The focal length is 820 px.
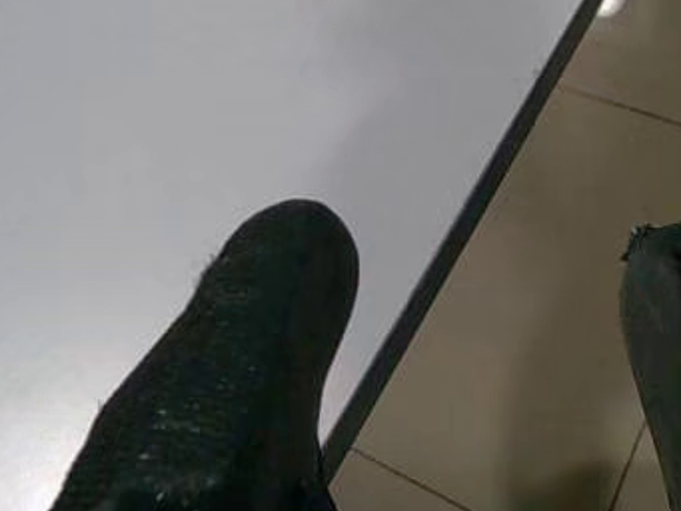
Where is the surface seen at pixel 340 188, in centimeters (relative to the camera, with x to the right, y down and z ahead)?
(0.0, -1.7, 21.5)

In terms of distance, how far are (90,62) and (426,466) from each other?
2.289 feet

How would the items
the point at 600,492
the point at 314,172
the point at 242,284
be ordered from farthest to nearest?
the point at 600,492, the point at 314,172, the point at 242,284

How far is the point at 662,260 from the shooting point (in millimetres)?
84

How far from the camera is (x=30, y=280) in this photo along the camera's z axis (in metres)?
0.225

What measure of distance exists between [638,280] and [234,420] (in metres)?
0.053

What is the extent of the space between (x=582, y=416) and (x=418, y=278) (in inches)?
28.35

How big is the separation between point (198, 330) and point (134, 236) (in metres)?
0.158

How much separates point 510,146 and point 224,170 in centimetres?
7.8

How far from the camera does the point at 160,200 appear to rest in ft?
0.745

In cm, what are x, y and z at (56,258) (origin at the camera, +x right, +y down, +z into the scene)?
(-7.5, 0.0, 22.6)

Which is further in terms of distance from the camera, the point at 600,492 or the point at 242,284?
the point at 600,492

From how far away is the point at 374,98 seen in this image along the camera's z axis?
0.226 m

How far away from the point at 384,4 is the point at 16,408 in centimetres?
14.7

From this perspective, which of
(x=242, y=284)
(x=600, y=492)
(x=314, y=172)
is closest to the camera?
(x=242, y=284)

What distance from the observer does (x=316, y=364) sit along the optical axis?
0.079m

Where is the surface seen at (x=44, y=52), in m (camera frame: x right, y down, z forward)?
(-0.095, -0.065, 0.266)

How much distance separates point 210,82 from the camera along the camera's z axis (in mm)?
243

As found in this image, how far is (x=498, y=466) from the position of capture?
0.862 meters

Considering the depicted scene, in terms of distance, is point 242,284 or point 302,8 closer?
point 242,284

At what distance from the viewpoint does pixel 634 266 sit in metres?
0.094

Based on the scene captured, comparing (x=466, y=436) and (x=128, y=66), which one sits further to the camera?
(x=466, y=436)

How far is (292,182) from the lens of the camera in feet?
0.720
